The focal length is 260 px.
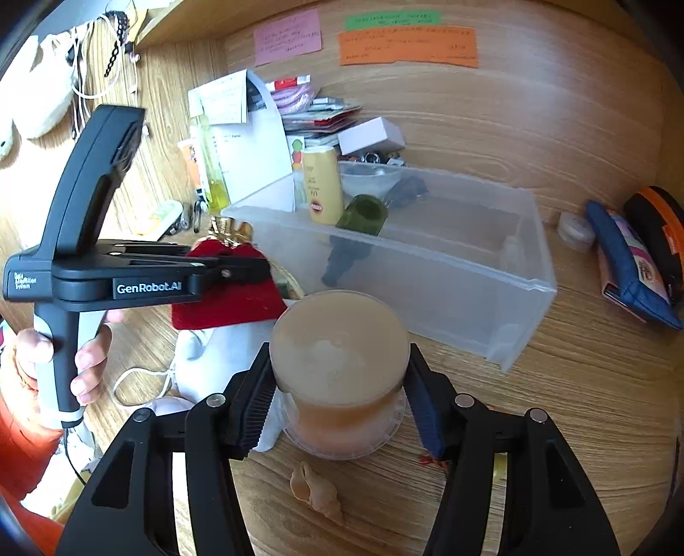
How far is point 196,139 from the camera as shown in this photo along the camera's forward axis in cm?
32.3

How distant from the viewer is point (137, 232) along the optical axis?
33.4 cm

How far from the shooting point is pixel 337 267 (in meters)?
0.184

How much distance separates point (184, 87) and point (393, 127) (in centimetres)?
38.7

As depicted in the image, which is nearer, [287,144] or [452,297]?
[452,297]

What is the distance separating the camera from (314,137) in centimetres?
32.1

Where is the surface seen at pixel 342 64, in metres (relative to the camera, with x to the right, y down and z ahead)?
(0.008, -0.344, 0.307)

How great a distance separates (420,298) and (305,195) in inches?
8.19

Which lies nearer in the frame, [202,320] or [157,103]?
[202,320]

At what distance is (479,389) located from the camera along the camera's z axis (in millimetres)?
146

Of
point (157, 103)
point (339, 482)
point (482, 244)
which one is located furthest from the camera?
point (157, 103)

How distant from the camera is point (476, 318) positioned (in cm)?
14.4

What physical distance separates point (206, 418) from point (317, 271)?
14.6cm

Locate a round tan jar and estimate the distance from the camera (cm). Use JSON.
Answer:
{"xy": [342, 368], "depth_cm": 8.8}

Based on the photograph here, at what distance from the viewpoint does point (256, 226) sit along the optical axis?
7.84 inches

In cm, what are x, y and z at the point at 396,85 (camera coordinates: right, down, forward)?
(8.6, -29.0, 29.8)

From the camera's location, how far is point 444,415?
0.068 meters

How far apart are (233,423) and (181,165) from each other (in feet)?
1.618

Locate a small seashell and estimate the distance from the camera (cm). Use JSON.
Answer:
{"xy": [316, 492], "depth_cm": 10.0}
